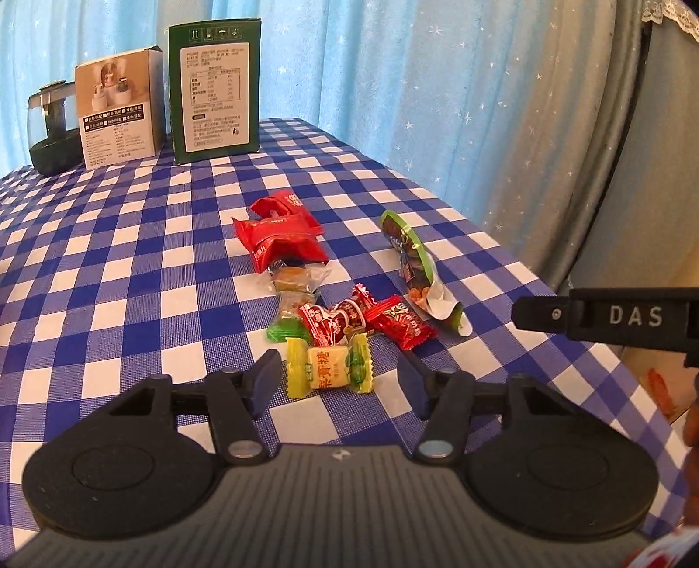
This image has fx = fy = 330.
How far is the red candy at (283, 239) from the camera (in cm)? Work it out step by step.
True size ~ 5.3 cm
Opposite edges: (243, 246), (315, 235)
Size in the image = sqrt((315 - 243)**2 + (246 - 235)**2) = 73 px
Depth = focal length * true size / size in the image = 330 * 5.3 / 73 = 24.0 cm
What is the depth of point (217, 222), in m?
0.29
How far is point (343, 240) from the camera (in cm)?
28.4
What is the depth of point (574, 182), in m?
0.84
